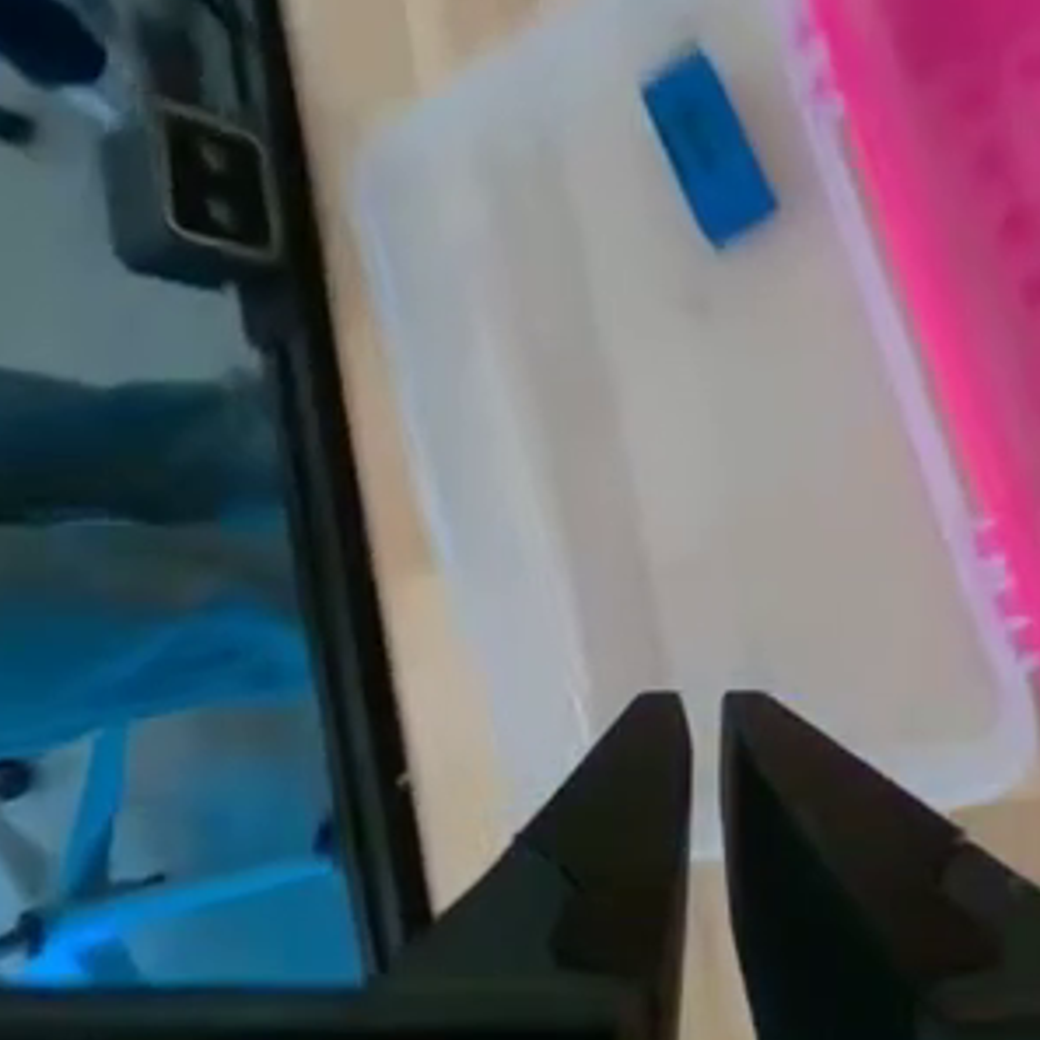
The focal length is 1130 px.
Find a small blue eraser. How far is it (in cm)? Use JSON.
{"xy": [688, 99], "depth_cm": 30.2}
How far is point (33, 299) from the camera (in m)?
1.60
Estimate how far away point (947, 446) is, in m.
0.28
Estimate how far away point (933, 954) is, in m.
0.06
